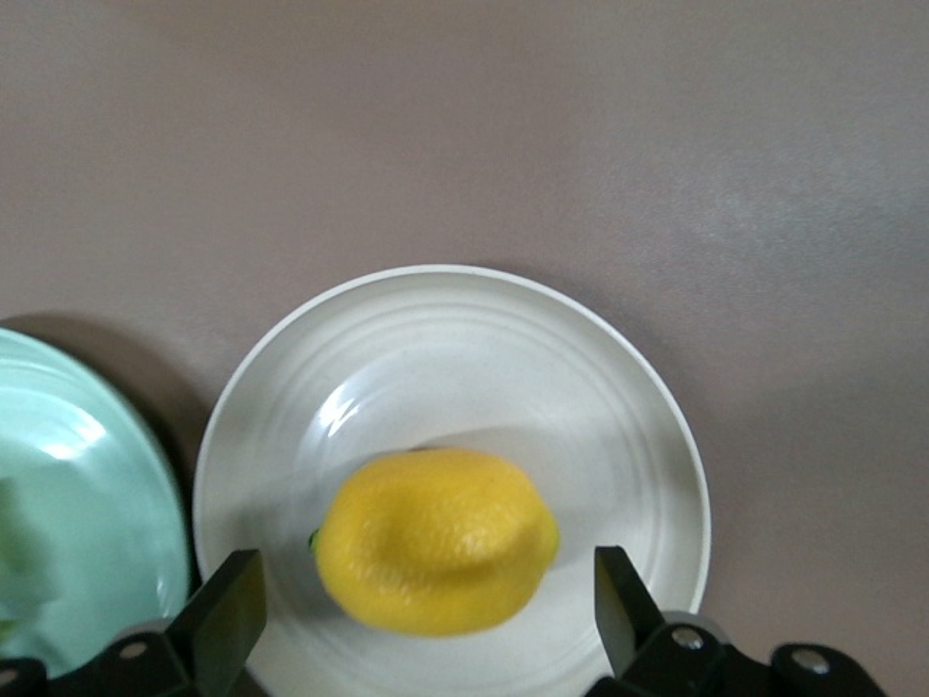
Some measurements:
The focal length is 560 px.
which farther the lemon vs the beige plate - The beige plate
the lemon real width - 60 mm
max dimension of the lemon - 86 mm
